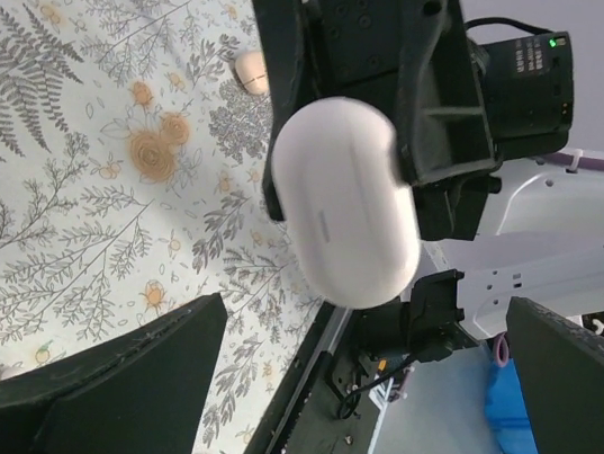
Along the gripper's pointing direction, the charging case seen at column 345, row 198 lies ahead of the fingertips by 19 millimeters.
